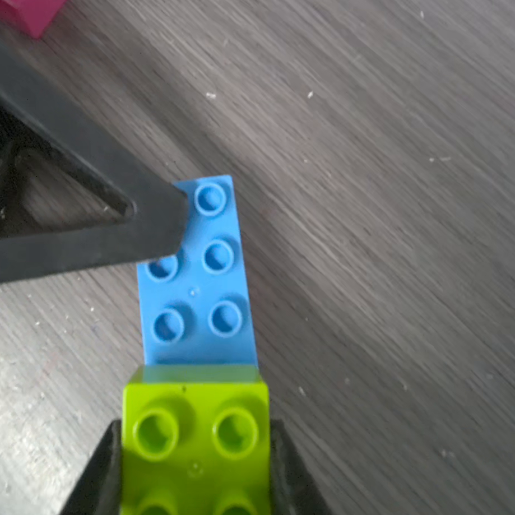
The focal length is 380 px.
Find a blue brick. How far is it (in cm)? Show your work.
Pixel: (191, 286)
Opposite edges: (138, 279), (244, 269)
Span in the image = √((244 − 138)² + (279 − 269)²) = 106 px
Physical span ≈ 3.0 cm
Distance = focal length × physical span ÷ span in the image = 380 × 3.0 ÷ 106 = 10.8 cm
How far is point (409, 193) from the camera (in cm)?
15.1
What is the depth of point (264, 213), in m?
0.150
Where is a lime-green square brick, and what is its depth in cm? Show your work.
Pixel: (195, 412)
Opposite edges: (123, 459), (269, 459)
Span in the image = 269 − 123 = 146 px
Physical span ≈ 3.1 cm
Distance = focal length × physical span ÷ span in the image = 380 × 3.1 ÷ 146 = 8.1 cm
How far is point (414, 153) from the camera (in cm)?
15.4
